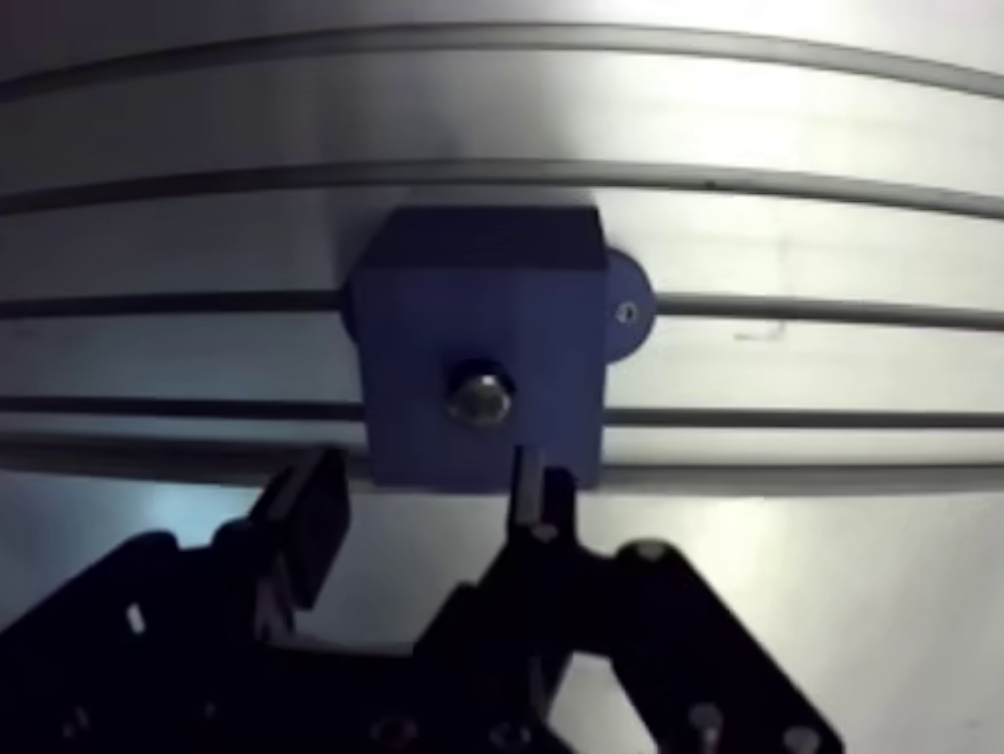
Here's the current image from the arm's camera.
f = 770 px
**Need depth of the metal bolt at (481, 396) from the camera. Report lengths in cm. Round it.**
22 centimetres

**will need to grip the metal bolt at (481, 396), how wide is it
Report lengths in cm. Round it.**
2 centimetres

